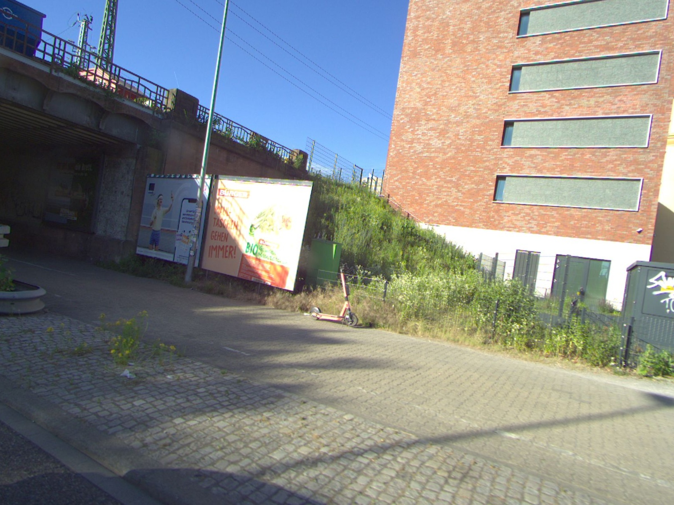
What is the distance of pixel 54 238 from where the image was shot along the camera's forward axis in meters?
17.4

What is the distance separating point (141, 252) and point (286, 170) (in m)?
8.41

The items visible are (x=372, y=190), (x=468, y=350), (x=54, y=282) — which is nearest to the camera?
(x=468, y=350)

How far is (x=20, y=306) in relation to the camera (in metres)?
6.15

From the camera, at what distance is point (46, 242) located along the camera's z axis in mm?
17714

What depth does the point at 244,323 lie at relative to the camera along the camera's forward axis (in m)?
7.67

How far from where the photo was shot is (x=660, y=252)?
202 feet

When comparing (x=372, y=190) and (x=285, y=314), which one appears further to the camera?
(x=372, y=190)

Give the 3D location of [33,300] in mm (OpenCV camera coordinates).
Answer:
(-4466, 686, 6317)

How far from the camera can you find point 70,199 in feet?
55.5

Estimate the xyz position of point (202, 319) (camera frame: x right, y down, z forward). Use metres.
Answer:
(-2.43, 1.17, 7.64)

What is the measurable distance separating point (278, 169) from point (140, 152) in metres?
6.48

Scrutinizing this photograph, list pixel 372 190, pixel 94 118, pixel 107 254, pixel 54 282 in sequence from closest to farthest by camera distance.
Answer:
pixel 54 282 → pixel 94 118 → pixel 107 254 → pixel 372 190

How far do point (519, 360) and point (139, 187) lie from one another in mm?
13243

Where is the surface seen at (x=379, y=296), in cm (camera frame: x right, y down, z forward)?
(102, 103, 995)

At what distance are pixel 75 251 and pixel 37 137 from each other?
14.6 ft

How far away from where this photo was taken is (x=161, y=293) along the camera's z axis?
1036cm

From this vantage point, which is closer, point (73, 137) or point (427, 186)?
point (73, 137)

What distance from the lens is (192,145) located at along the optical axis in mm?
16075

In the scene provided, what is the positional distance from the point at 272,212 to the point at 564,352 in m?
7.48

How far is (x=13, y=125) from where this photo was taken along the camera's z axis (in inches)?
604

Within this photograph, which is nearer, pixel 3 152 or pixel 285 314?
pixel 285 314

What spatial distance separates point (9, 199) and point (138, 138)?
32.0ft
